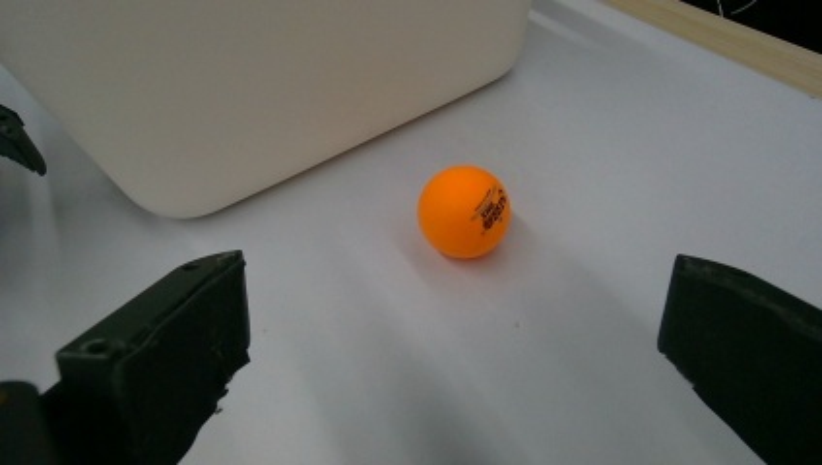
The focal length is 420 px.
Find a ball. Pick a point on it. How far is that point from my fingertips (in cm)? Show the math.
Where the fingertips would meet: at (443, 256), depth ≈ 11.2 cm
Ball: at (464, 208), depth ≈ 16.8 cm
Forward = object depth − fingertip depth = 16.8 − 11.2 = 5.6 cm
Right of the fingertips ≈ 1.3 cm
Down from the fingertips ≈ -1.6 cm
Distance = √(forward² + right² + down²) = √(5.6² + 1.3² + (-1.6)²) = 6.0 cm
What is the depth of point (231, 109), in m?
0.18
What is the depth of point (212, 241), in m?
0.21
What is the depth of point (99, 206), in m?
0.23
